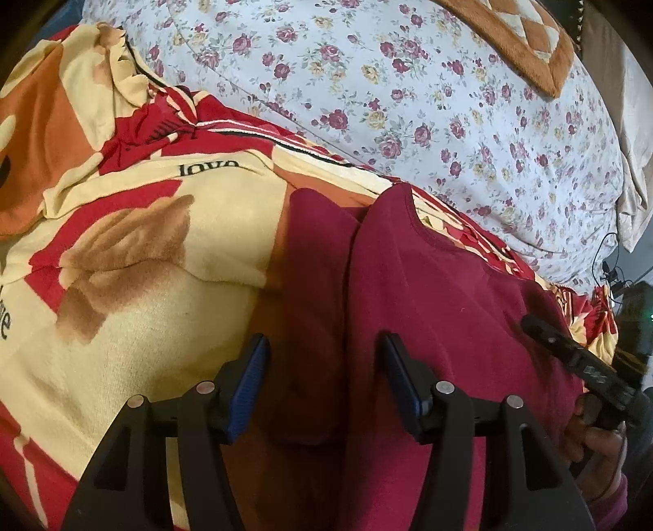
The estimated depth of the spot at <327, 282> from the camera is one hundred twenty-seven millimetres.
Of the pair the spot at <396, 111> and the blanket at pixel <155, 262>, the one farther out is the spot at <396, 111>.
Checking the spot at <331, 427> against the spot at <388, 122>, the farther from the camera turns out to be the spot at <388, 122>.
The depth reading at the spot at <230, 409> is sixty-four millimetres.
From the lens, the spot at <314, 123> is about two hundred sixty-six millimetres away.
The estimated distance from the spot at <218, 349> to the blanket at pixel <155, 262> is fifty-eight millimetres.
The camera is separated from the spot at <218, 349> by one hundred nine millimetres.
